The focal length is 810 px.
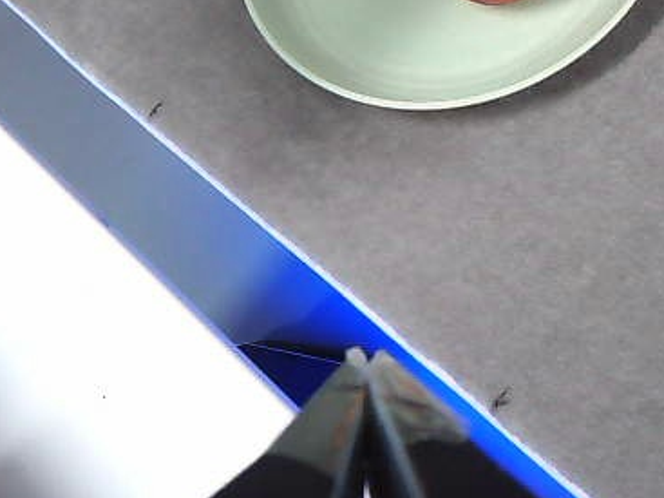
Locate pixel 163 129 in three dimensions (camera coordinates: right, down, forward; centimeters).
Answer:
(-8.3, -5.9, 40.7)

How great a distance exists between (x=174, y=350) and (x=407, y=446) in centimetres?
28.4

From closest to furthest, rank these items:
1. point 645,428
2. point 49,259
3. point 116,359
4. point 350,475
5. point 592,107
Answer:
point 350,475, point 645,428, point 592,107, point 116,359, point 49,259

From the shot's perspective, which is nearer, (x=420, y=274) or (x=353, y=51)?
(x=420, y=274)

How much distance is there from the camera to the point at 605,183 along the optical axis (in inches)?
13.36

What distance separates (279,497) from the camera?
8.8 centimetres

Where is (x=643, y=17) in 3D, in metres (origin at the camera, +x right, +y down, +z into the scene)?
(0.138, -0.103, 0.354)

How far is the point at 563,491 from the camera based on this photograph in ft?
1.144

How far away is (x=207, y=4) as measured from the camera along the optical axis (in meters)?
0.421

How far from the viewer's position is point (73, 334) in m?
0.386

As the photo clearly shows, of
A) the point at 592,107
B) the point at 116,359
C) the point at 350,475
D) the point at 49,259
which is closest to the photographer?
the point at 350,475

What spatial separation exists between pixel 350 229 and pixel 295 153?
48mm

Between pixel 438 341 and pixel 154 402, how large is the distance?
12.8 centimetres

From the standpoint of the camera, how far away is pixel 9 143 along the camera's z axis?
1.401ft

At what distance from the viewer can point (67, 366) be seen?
383 millimetres

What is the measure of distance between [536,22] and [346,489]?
30.7 centimetres

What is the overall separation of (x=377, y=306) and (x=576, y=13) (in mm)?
158

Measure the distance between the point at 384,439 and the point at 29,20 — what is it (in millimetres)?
411

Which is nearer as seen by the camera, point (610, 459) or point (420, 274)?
point (610, 459)

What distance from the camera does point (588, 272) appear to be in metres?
0.331

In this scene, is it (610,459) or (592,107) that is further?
(592,107)

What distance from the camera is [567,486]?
31.3 centimetres

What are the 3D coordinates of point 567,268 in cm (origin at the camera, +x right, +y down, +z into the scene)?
(9.7, 0.8, 33.4)
